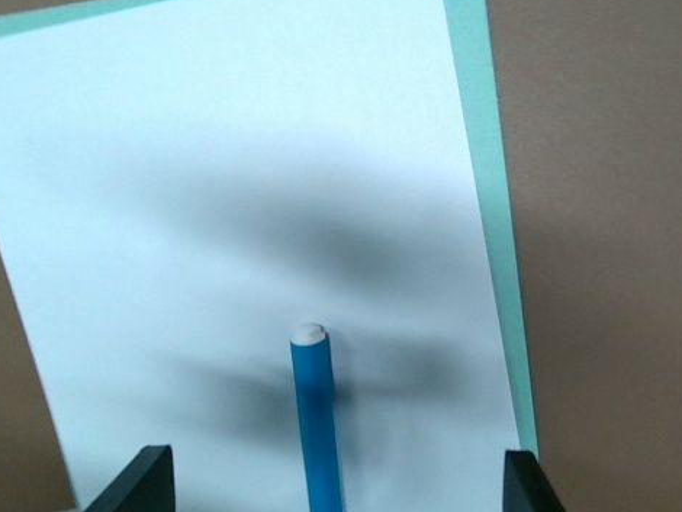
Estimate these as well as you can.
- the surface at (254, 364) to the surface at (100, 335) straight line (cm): 7
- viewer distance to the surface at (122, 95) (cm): 24
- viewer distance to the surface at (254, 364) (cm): 26
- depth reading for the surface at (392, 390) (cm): 26
